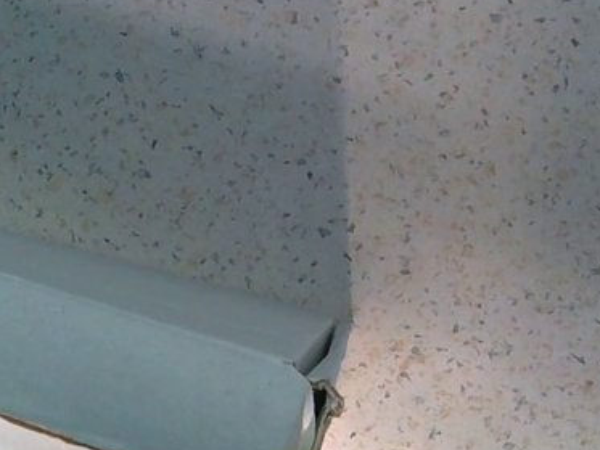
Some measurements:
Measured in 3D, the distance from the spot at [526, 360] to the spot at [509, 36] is 4 in.
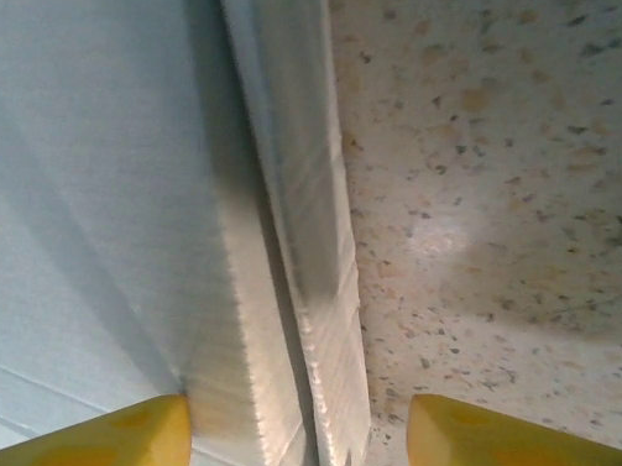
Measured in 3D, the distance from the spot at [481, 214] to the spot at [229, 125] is 2 in.
